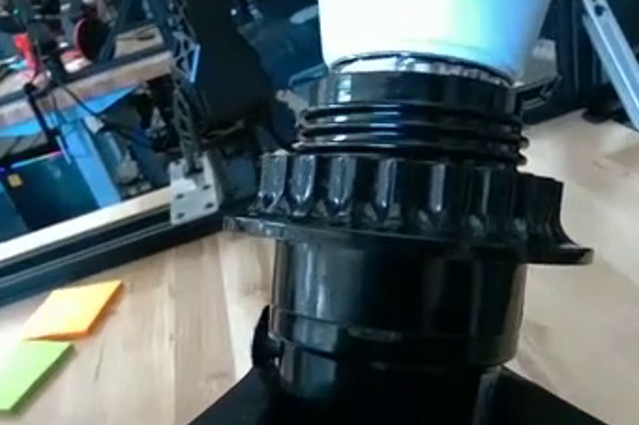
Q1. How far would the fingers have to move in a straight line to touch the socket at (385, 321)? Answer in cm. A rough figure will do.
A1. 3 cm

